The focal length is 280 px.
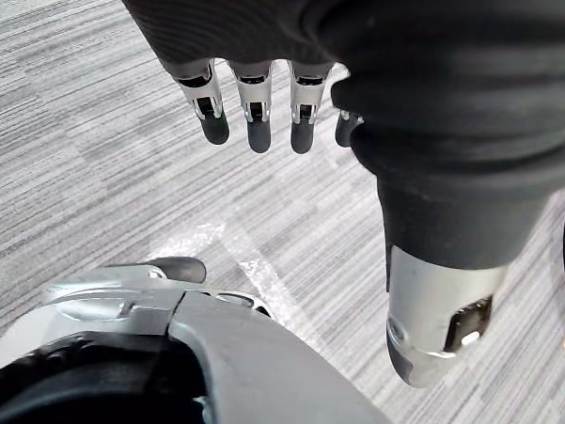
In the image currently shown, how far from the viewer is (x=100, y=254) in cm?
48.2

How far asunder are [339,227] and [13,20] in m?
0.69

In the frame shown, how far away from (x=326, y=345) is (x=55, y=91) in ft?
2.24

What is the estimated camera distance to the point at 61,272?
1.523 feet

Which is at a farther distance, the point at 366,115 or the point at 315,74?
the point at 315,74

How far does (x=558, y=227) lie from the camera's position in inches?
34.80

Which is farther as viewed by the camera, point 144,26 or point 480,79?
point 144,26

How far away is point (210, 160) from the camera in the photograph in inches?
21.78

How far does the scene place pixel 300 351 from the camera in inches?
4.63

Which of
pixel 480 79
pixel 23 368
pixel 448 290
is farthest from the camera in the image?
pixel 23 368

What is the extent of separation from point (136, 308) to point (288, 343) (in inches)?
3.20

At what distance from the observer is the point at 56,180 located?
0.48 m

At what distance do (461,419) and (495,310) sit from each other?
11.52 inches

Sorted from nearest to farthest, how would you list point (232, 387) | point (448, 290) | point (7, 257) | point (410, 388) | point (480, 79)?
point (480, 79) < point (448, 290) < point (232, 387) < point (7, 257) < point (410, 388)

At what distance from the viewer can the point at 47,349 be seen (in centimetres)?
13.3

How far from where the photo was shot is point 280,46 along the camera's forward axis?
0.268 feet

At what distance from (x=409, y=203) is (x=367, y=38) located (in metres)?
0.03

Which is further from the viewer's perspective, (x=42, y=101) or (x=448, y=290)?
(x=42, y=101)

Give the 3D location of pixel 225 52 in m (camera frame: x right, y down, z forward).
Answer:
(-0.017, -0.048, 0.087)

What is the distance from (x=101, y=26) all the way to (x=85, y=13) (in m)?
0.03

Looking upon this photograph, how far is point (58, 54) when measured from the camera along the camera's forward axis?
0.50 meters

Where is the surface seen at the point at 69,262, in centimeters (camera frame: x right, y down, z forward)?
(-34.5, 8.2, 46.9)

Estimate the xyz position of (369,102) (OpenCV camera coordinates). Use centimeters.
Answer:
(1.8, -2.2, 5.8)
